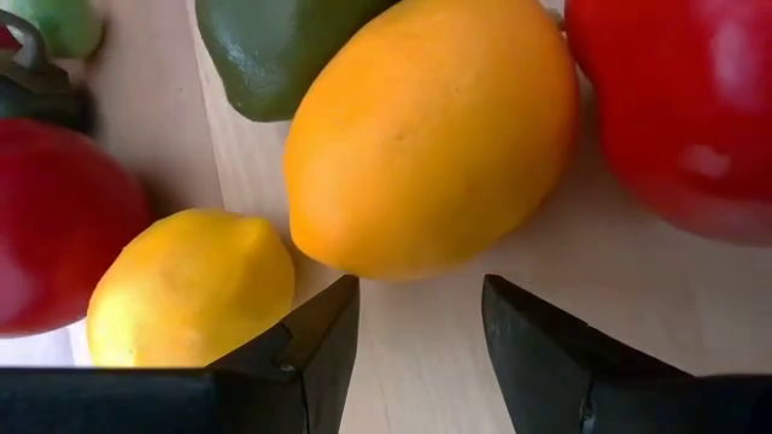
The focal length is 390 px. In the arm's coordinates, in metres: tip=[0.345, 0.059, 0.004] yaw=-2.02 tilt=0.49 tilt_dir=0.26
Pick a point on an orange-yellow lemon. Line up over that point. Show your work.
Orange-yellow lemon: at (434, 134)
Where the gripper would land: (438, 281)
Error right in the picture ≈ 0.010 m
Error up in the picture ≈ 0.034 m
Picture right, in the arm's axes = (cos(yaw), sin(yaw)) = (cos(-2.02), sin(-2.02)) = (-0.434, -0.901)
Picture up, in the arm's axes = (-sin(yaw), cos(yaw)) = (0.901, -0.434)
Move = error right * picture right + error up * picture up = 0.010 * (-0.434, -0.901) + 0.034 * (0.901, -0.434) = (0.026, -0.024) m
Target = tip + move = (0.345, 0.059) + (0.026, -0.024) = (0.371, 0.035) m
Length of the move = sqrt(0.026^2 + (-0.024)^2) = 0.035 m
Lined up before the move (within 0.02 m)? 0.035 >= 0.02, so no
